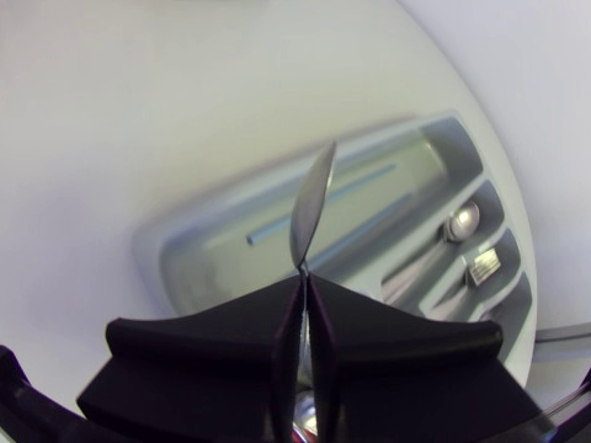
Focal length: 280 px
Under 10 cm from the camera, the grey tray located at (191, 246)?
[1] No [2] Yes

[1]

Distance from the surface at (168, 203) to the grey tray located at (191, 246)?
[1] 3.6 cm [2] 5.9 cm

[1]

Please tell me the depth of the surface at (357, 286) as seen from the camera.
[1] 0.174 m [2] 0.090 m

[1]

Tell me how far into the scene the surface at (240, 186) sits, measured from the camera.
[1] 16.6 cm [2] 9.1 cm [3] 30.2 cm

[1]

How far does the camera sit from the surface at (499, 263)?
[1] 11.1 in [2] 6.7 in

[1]

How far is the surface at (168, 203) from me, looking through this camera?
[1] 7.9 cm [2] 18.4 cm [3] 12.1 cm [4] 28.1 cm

[2]

